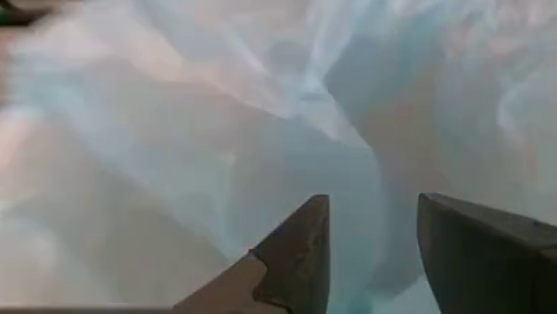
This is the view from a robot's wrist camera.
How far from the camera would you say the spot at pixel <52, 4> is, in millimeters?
661 mm.
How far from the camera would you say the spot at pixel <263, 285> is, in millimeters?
67 mm.
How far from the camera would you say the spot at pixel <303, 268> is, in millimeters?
75 mm.
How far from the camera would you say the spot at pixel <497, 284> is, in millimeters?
61 mm.
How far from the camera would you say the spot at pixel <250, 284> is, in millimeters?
68 mm.
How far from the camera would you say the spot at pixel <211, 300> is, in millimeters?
64 mm.
